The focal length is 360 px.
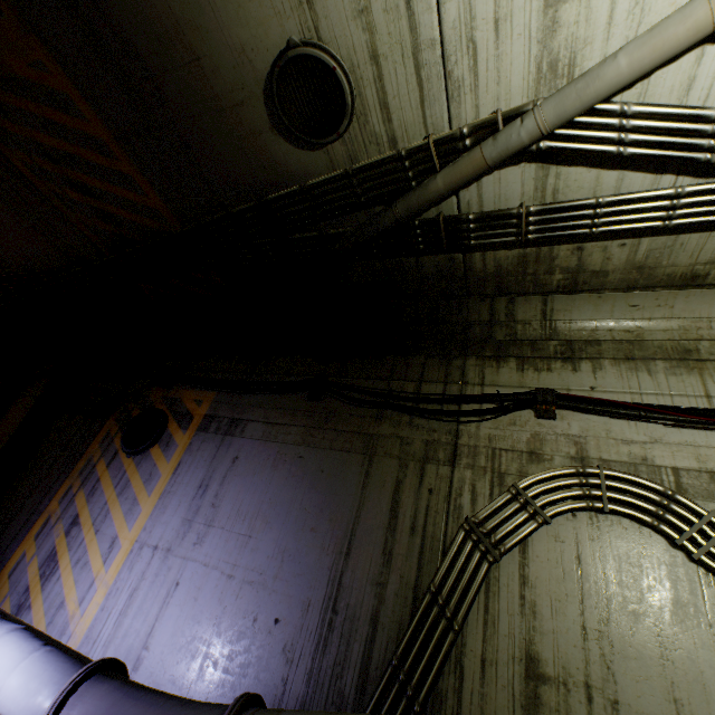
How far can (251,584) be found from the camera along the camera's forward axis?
393 cm

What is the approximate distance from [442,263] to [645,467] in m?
3.06

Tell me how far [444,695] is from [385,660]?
1.73 ft

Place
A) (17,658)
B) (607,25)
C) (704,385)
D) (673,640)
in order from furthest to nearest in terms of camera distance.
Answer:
1. (704,385)
2. (17,658)
3. (673,640)
4. (607,25)

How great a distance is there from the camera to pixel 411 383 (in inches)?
193

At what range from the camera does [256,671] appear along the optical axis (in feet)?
11.3

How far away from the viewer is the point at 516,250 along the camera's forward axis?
4.19 m

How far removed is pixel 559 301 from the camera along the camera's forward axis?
15.1 ft

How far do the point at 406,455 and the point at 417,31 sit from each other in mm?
4043

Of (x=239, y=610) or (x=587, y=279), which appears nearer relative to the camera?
(x=239, y=610)

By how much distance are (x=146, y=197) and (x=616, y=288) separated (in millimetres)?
6216

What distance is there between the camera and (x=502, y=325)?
494cm

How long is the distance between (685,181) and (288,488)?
516cm

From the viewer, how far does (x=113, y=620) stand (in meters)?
4.15

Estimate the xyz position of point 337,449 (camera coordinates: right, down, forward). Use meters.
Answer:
(-0.25, 1.19, 4.62)

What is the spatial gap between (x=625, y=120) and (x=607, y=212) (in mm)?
843

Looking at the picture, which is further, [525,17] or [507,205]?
[507,205]

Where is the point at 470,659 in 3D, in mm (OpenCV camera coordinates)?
(959, 2556, 3023)

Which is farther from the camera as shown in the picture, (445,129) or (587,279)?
(587,279)

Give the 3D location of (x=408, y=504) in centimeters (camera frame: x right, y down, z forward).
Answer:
(56, 162, 394)

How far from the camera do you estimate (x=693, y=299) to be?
161 inches

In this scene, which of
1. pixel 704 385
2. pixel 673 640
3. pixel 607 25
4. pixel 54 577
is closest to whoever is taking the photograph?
pixel 607 25

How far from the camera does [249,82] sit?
11.4 feet
